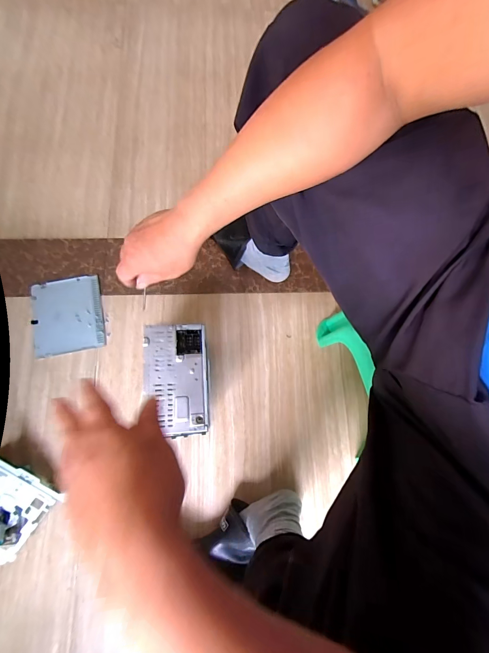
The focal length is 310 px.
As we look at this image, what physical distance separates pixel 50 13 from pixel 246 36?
0.635 meters

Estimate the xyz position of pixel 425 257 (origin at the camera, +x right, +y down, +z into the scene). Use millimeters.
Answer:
(211, -80, 362)

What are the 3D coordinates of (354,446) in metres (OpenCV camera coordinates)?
(0.247, 0.269, 0.688)

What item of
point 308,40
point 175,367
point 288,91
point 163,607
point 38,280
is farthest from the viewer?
point 38,280

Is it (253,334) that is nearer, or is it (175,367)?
(175,367)

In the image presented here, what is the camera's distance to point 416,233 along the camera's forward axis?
358 mm

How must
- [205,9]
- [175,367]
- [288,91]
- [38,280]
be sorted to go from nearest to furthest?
[288,91], [175,367], [38,280], [205,9]

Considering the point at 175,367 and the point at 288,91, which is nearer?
the point at 288,91

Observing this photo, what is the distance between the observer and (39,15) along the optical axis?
1.054 m

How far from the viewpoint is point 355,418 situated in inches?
27.74

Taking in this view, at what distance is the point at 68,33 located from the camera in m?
0.948

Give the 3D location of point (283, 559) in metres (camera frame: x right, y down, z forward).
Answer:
(0.049, 0.297, 0.388)

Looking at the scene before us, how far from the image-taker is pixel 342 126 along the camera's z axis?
0.271 m

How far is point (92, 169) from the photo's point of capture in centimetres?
81.5

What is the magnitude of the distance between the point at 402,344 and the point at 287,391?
1.217ft

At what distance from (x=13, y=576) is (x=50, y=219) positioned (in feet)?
2.597

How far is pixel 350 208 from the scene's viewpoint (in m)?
0.372

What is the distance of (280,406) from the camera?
0.699m

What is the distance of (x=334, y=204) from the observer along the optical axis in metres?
0.374

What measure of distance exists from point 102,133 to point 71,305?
17.93 inches

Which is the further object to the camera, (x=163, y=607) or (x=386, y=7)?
(x=386, y=7)

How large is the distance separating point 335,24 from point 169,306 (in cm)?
55.4

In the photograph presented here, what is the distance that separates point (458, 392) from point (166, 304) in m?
0.598
